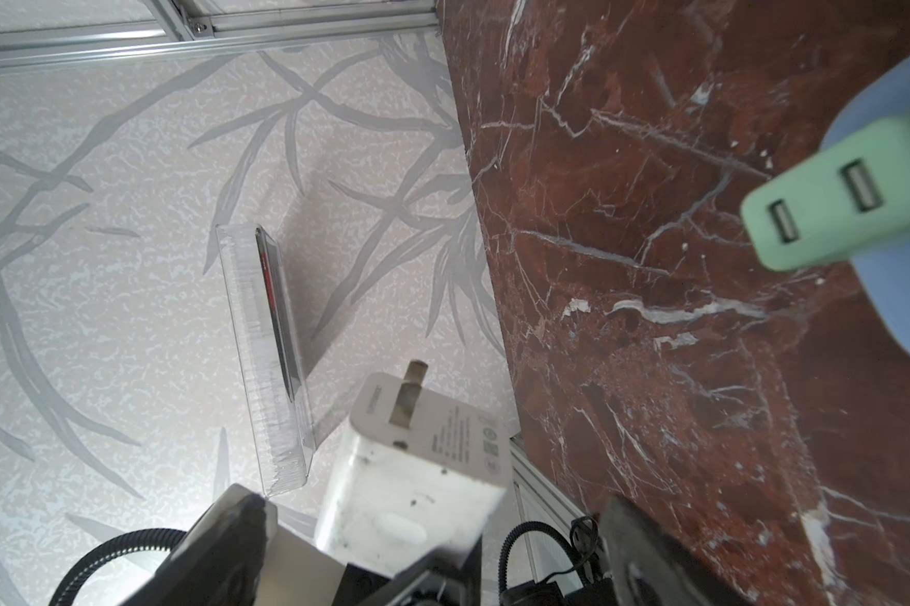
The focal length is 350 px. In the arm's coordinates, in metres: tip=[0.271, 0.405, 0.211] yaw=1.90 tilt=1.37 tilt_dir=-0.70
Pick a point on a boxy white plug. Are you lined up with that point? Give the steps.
Boxy white plug: pixel (420, 482)
Going straight down, the gripper lands at: (479, 494)
Offset right in the image ≈ -0.008 m
Offset up in the image ≈ -0.006 m (measured parallel to the ground, though from here the point appears above the landing spot)
Image right, in the arm's axes = (cos(yaw), sin(yaw)) = (cos(1.90), sin(1.90)) = (-0.323, 0.946)
Image up, in the arm's axes = (-sin(yaw), cos(yaw)) = (-0.946, -0.323)
Move = offset right × image right + offset up × image up = -0.008 × (-0.323, 0.946) + (-0.006) × (-0.946, -0.323) = (0.008, -0.006) m
Goal = tip + move = (0.271, 0.405) + (0.008, -0.006) = (0.279, 0.399) m
Distance to move = √(0.008² + (-0.006)²) = 0.010 m
Lined up (within 0.02 m)? 0.010 < 0.02, so yes
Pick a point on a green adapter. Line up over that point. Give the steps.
Green adapter: pixel (805, 222)
Going straight down, the gripper lands at: (479, 494)
Offset right in the image ≈ -0.039 m (measured parallel to the ground, though from here the point appears right of the landing spot)
Offset up in the image ≈ 0.035 m
Image right, in the arm's axes = (cos(yaw), sin(yaw)) = (cos(1.90), sin(1.90)) = (-0.323, 0.946)
Image up, in the arm's axes = (-sin(yaw), cos(yaw)) = (-0.946, -0.323)
Move = offset right × image right + offset up × image up = -0.039 × (-0.323, 0.946) + 0.035 × (-0.946, -0.323) = (-0.021, -0.048) m
Goal = tip + move = (0.271, 0.405) + (-0.021, -0.048) = (0.250, 0.357) m
Distance to move = √((-0.021)² + (-0.048)²) = 0.052 m
Lined up before the move (within 0.02 m)? 0.052 ≥ 0.02, so no
